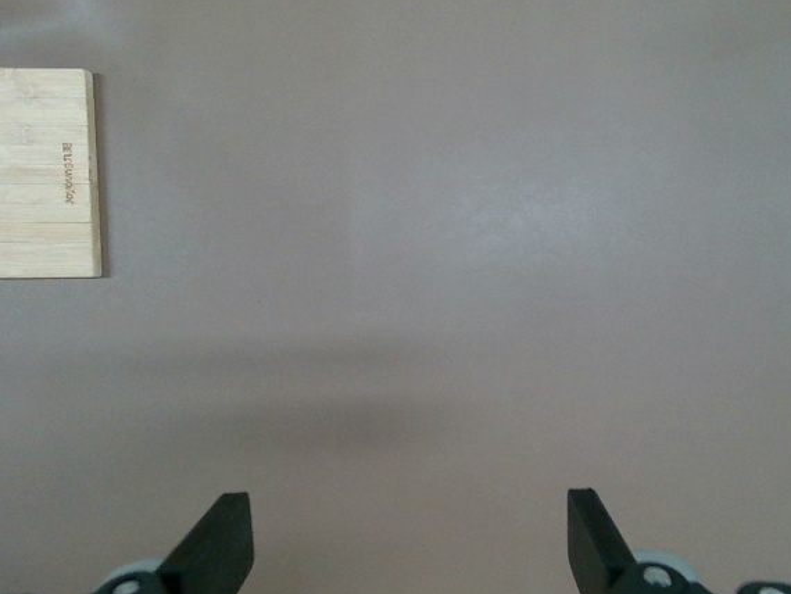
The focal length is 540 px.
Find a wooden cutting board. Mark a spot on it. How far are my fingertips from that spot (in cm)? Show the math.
Where the fingertips would meet: at (412, 496), depth ≈ 16.4 cm
Wooden cutting board: at (50, 236), depth ≈ 61.4 cm
Forward = object depth - fingertip depth = 61.4 - 16.4 = 45.0 cm
Right of the fingertips ≈ -44.7 cm
Down from the fingertips ≈ -13.4 cm
Total distance = sqrt(forward^2 + right^2 + down^2) = sqrt(45.0^2 + (-44.7)^2 + (-13.4)^2) = 64.8 cm
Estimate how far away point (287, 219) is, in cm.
63.8
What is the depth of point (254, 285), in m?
0.64
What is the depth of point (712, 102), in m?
0.64
